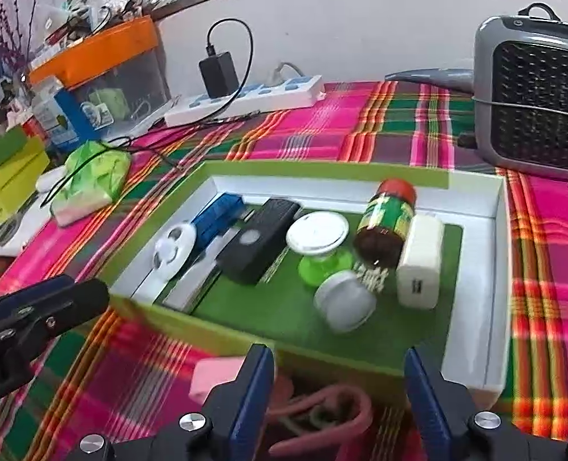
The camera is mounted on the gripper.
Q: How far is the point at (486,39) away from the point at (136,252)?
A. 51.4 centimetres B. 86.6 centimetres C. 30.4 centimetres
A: C. 30.4 centimetres
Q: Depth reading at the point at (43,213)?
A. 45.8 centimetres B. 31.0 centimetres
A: A. 45.8 centimetres
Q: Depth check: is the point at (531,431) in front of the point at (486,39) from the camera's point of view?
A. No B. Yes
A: B. Yes
